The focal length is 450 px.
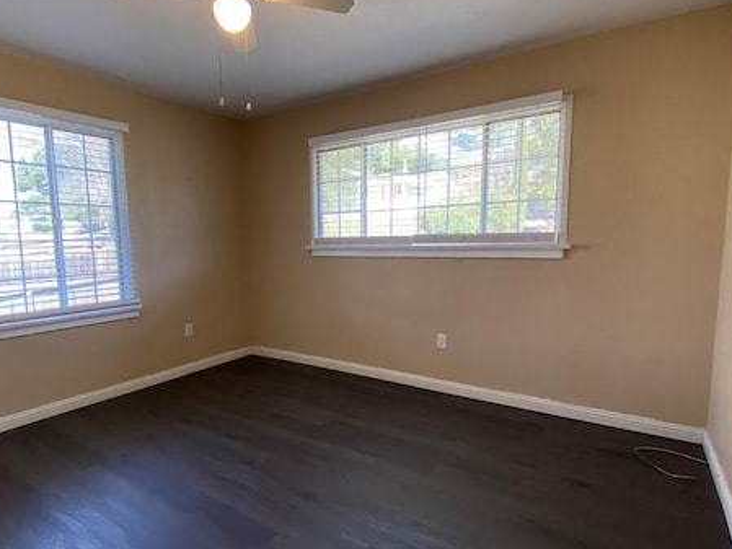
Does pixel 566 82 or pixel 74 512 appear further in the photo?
pixel 566 82

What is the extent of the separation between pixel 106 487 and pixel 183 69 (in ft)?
8.83

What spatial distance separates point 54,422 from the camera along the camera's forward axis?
2.94 m

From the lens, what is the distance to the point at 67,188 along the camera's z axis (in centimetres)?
317

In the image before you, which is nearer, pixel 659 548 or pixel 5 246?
pixel 659 548

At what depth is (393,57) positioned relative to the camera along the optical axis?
312cm

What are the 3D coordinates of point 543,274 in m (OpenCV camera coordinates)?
(1.19, 0.01, 3.12)

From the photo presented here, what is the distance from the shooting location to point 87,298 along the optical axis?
3.31 m

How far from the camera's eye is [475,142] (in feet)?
10.9

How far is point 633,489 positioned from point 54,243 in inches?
151

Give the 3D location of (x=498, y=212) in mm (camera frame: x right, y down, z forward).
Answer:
(919, -431, 3261)

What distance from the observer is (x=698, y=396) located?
272 cm

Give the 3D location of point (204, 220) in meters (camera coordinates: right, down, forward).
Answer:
(-1.55, -0.51, 4.21)

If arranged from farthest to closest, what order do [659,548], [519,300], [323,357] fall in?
[323,357] > [519,300] > [659,548]

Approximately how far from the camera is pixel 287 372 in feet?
13.5

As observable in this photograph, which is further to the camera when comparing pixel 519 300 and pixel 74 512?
pixel 519 300

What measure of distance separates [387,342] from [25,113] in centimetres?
311

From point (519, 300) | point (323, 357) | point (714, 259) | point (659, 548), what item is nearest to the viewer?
point (659, 548)

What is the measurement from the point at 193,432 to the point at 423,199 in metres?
2.37

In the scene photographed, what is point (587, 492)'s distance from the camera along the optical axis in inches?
86.9

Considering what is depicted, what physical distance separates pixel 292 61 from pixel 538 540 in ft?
10.1

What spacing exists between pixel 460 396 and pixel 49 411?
119 inches

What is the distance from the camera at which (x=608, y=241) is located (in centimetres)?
290
